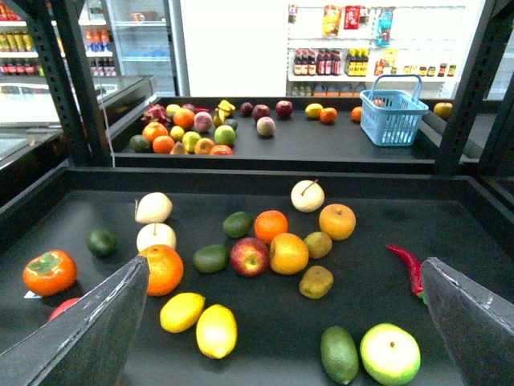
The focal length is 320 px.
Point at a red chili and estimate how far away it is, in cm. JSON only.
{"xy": [407, 257], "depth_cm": 69.3}
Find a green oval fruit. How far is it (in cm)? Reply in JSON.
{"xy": [340, 357], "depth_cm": 47.8}
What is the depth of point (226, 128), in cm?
133.1
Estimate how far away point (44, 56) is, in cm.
81.5
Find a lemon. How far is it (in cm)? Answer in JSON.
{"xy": [181, 313], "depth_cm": 54.5}
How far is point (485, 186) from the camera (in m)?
0.955
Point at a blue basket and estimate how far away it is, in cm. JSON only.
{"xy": [391, 125], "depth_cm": 134.5}
